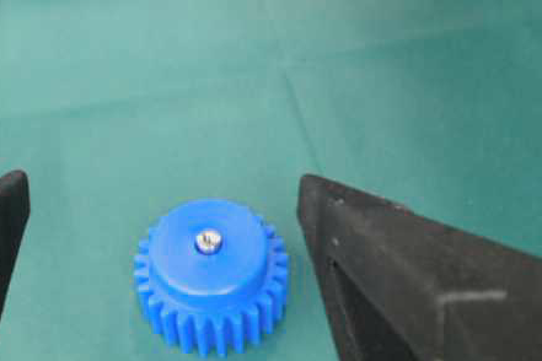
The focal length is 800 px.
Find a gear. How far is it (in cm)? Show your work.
Pixel: (210, 273)
Endpoints: (135, 278), (286, 278)
Size in pixels = 286 − 135 = 151 px
Real size ≈ 7.6 cm
Distance = focal length × real size / size in pixels = 800 × 7.6 / 151 = 40.3 cm
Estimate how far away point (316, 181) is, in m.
0.145
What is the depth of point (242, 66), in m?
0.547
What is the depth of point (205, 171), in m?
0.491
